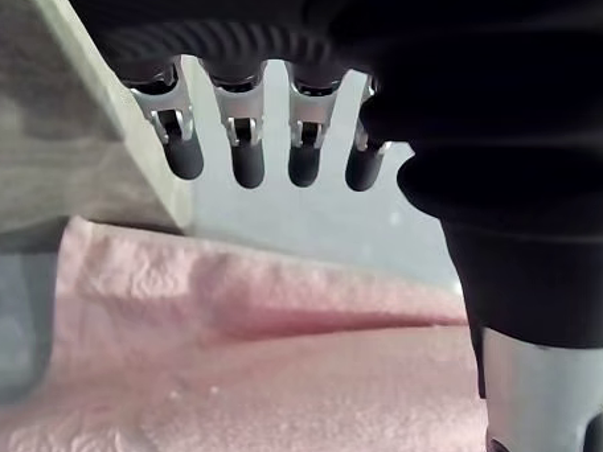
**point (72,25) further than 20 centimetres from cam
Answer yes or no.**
no

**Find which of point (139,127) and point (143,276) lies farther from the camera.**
point (143,276)

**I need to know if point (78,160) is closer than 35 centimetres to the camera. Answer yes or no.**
yes

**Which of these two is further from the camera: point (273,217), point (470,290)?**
point (273,217)

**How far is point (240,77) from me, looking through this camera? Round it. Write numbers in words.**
eleven centimetres

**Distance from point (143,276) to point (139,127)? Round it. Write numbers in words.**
ten centimetres

